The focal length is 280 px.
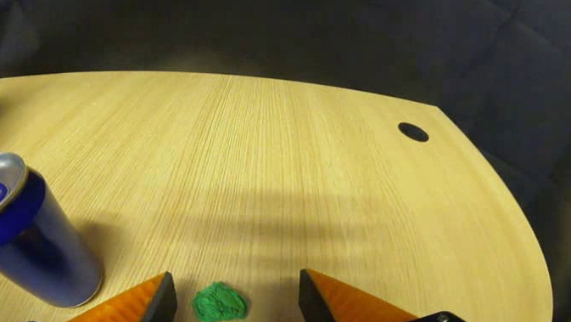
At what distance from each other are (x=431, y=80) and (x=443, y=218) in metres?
0.332

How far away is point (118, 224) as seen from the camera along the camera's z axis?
182 millimetres

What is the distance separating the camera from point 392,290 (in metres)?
0.183

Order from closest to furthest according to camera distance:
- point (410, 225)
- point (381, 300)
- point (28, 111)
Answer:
point (381, 300) < point (410, 225) < point (28, 111)

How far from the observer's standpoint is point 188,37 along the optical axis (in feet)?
1.255

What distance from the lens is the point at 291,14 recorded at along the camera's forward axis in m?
0.361

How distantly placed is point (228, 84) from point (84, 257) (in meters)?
0.367

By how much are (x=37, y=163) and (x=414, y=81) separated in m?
0.609

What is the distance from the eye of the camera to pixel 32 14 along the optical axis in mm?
265

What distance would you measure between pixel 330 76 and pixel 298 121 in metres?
0.162

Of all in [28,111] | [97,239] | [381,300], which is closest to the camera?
[381,300]

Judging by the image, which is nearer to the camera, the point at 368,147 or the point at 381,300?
the point at 381,300

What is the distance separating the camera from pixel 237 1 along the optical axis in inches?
13.30

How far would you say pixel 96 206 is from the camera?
7.48 inches

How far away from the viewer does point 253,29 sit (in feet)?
1.247

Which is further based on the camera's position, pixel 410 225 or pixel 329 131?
pixel 329 131

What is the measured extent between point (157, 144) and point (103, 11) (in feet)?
1.033

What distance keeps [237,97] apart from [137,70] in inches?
8.66

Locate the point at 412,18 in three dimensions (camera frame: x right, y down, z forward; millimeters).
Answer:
(229, -261, 355)

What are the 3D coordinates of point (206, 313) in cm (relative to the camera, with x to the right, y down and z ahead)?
(-4.4, 11.1, 14.1)

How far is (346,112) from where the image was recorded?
0.407m

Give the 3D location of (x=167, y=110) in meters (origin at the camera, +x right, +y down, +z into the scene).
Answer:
(-0.155, -0.077, 0.330)

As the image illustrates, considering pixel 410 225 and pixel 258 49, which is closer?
pixel 410 225
